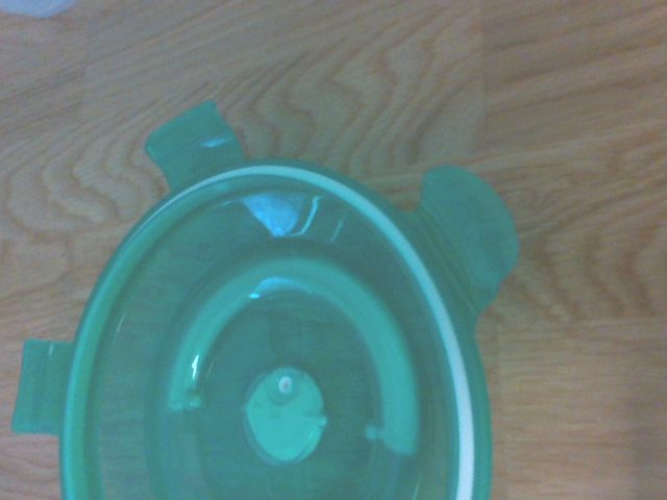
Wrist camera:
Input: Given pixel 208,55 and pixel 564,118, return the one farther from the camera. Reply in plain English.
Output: Looking at pixel 208,55 and pixel 564,118, the one further back is pixel 208,55.
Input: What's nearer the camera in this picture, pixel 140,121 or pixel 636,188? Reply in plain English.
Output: Looking at pixel 140,121 and pixel 636,188, the camera sits closer to pixel 636,188.
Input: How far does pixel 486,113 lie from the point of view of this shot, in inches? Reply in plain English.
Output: The estimated depth of pixel 486,113 from the camera is 7.5 inches.
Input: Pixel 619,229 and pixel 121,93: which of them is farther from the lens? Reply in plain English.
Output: In this photo, of pixel 619,229 and pixel 121,93, the more distant one is pixel 121,93.
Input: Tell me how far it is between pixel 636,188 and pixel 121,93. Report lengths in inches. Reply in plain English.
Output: The estimated distance from pixel 121,93 to pixel 636,188 is 8.5 inches.
